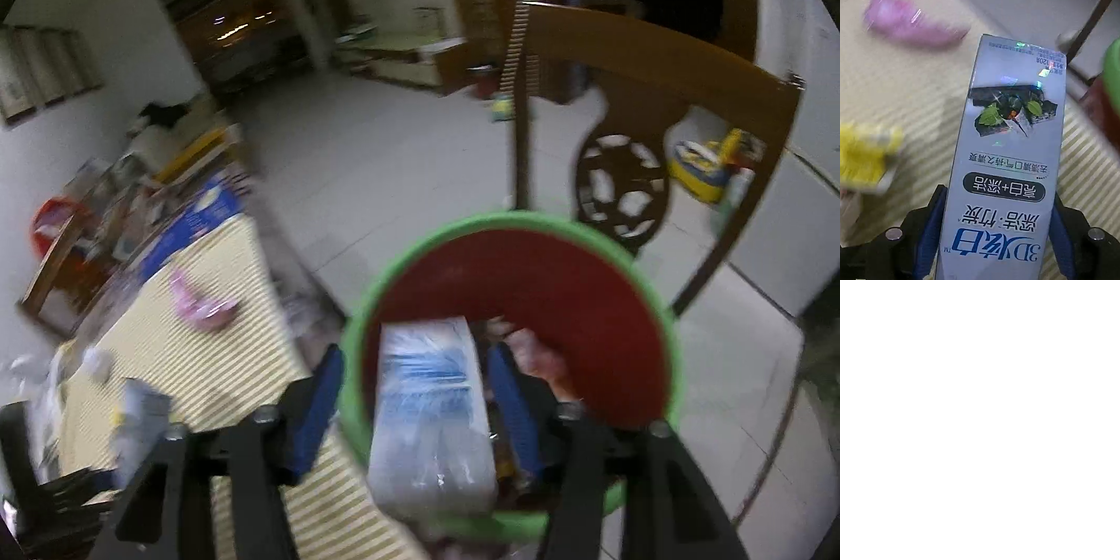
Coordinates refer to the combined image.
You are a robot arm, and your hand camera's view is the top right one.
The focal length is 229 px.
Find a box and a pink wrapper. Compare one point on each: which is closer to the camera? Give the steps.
Box: at (1006, 174), depth ≈ 9.8 cm
Pink wrapper: at (910, 18), depth ≈ 21.7 cm
Compare the depths: 9.8 < 21.7
Closer to the camera: box
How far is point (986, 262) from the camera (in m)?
0.09
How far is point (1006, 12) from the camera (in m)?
1.51
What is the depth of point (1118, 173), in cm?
23.5
